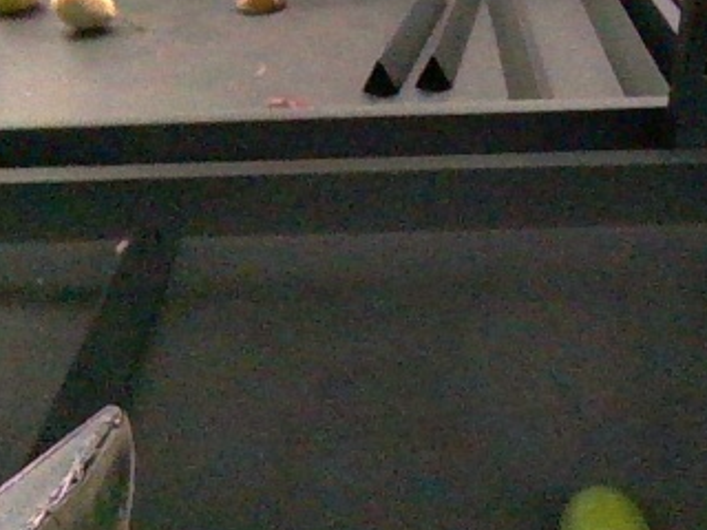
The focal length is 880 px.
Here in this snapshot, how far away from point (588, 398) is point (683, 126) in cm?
30.7

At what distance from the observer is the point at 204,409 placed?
68.3 centimetres

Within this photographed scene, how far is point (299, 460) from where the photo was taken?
2.079 feet

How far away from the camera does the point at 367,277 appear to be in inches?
31.85

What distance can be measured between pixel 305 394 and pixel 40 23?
0.974 metres

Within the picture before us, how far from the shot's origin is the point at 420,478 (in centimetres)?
60.9

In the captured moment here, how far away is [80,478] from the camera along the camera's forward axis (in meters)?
0.087

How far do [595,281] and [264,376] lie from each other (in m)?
0.308

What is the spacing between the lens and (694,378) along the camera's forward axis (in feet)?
2.195

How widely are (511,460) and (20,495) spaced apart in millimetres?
562

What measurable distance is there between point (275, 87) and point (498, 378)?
597 millimetres

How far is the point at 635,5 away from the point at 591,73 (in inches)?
6.48

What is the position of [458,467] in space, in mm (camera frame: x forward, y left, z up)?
(616, -74, -142)

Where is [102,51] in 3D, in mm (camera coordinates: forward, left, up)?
(1285, 358, 307)

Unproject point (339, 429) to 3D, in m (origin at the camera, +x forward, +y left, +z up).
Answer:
(0.658, 0.010, -0.122)

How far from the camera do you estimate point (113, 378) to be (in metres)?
0.700

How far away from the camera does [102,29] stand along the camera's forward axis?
136.1 cm

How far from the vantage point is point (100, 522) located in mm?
92
